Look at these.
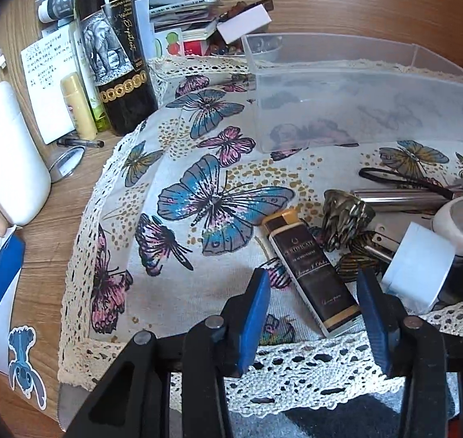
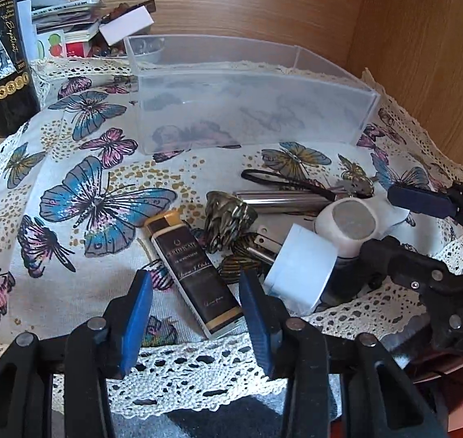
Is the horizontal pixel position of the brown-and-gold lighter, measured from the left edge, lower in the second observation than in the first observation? Yes
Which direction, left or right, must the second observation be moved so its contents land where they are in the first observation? Right
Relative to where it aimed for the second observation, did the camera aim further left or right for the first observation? Left
